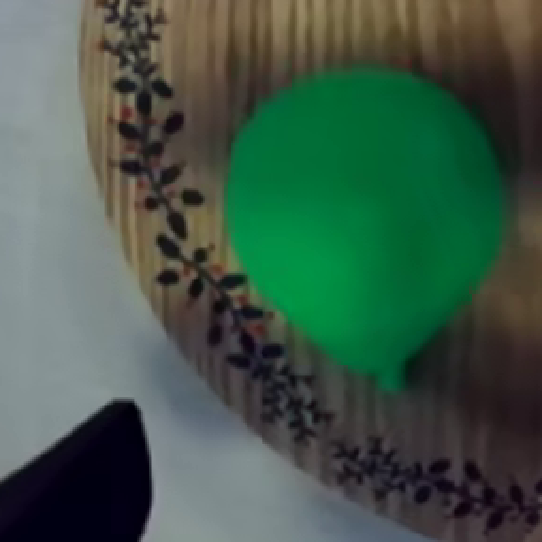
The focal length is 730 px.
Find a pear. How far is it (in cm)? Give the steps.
Position in the image: (362, 215)
Opposite edges: (248, 116), (475, 291)
Apparent span = sqrt((475 - 248)^2 + (291 - 116)^2) = 287 px
True span ≈ 7.0 cm
Distance = focal length * true span / apparent span = 730 * 7.0 / 287 = 17.8 cm
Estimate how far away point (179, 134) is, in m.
0.22
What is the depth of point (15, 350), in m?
0.28
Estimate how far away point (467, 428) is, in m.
0.24
